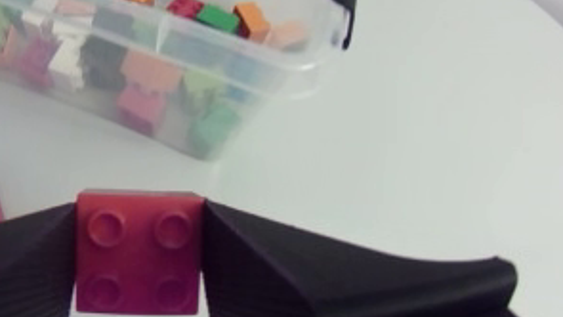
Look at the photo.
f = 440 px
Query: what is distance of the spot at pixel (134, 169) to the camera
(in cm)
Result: 30.9 cm
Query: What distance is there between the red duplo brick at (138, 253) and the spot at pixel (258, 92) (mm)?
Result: 96 mm
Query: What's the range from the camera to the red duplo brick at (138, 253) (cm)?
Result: 9.3 cm
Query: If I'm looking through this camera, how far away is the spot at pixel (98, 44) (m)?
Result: 0.197 m
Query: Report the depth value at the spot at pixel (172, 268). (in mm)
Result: 95 mm
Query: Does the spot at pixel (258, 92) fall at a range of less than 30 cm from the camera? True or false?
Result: True
